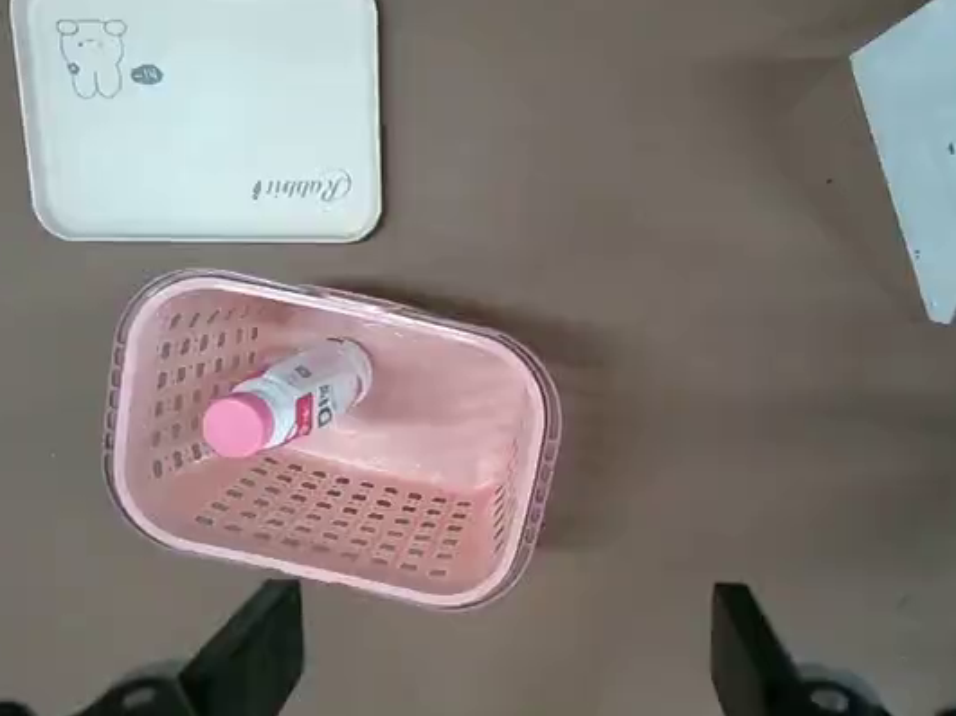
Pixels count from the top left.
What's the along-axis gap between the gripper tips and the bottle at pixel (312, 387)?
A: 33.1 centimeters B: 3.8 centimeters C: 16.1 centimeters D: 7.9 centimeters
A
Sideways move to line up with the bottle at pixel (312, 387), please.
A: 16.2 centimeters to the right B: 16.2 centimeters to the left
B
